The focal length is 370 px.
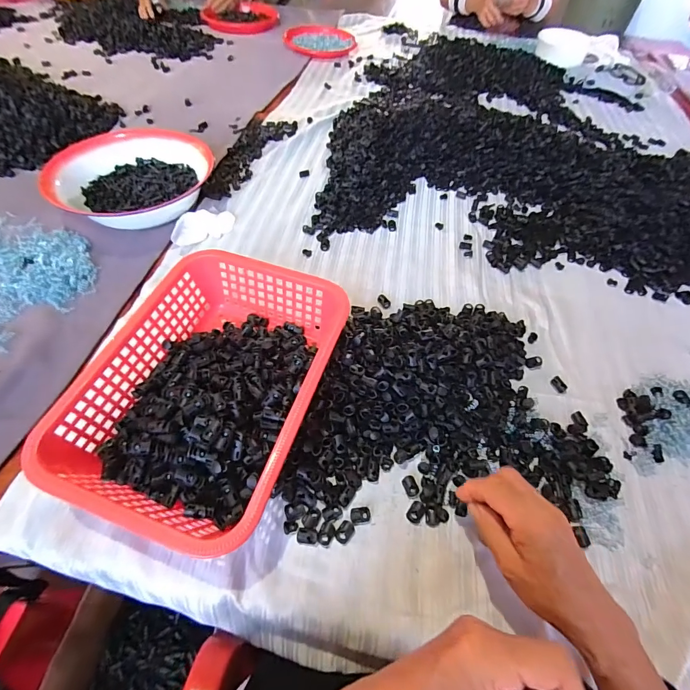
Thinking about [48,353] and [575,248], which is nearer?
[48,353]

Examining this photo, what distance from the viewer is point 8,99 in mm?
690

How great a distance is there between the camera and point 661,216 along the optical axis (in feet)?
1.984

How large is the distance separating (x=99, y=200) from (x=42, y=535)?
509 mm

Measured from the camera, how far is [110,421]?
0.393 m

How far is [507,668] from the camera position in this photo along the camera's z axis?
0.621ft

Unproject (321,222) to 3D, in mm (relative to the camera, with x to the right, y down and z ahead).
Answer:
(-40, -207, 631)

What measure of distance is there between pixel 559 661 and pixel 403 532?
7.43 inches

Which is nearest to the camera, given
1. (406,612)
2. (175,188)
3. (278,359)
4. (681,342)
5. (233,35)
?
(406,612)

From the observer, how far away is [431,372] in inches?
17.49

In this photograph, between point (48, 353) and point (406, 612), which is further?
point (48, 353)

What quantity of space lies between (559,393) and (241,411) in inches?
15.20

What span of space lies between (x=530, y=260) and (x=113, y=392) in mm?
610

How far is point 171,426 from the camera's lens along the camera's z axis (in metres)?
0.366

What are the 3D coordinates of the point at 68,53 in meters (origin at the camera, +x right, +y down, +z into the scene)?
(-0.744, -0.784, 1.003)

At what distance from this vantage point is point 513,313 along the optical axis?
539mm

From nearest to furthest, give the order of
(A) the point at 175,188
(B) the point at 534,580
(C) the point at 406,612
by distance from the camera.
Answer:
1. (B) the point at 534,580
2. (C) the point at 406,612
3. (A) the point at 175,188

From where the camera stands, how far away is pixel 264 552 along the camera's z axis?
13.97 inches

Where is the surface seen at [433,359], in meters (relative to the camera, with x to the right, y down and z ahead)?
(0.107, 0.018, 0.451)

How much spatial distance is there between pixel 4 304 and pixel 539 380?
0.711 meters

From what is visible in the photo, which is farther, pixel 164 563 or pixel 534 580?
pixel 164 563

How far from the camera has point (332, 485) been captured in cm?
39.0

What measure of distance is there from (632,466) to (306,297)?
0.422 m
